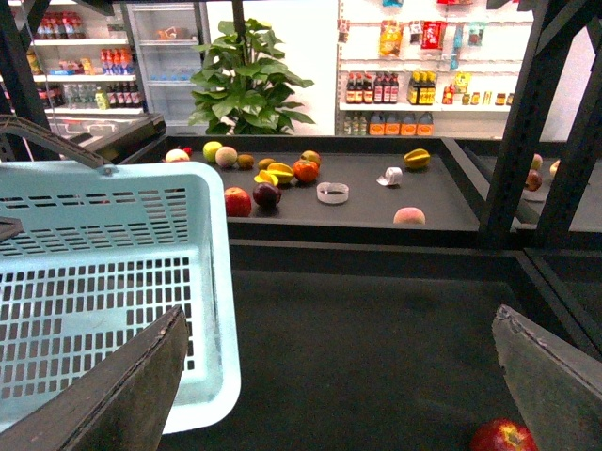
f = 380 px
**Question:** Tell me the distance from the camera to the spot at x=391, y=288. (in cm) Roughly is fine. Use a full sentence.
**Answer:** In this image, the depth of the spot at x=391, y=288 is roughly 78cm.

**Question:** Tell me the distance from the camera to the spot at x=506, y=232. (in cm) Roughly is fine. Use a full sentence.
**Answer:** In this image, the depth of the spot at x=506, y=232 is roughly 79cm.

**Question:** Tell me the distance from the camera to the spot at x=281, y=287. (in cm) Roughly is fine. Use a full sentence.
**Answer:** In this image, the depth of the spot at x=281, y=287 is roughly 79cm.

**Question:** Tell me the distance from the camera to the spot at x=499, y=221. (in cm) Roughly is fine. Use a full sentence.
**Answer:** In this image, the depth of the spot at x=499, y=221 is roughly 78cm.

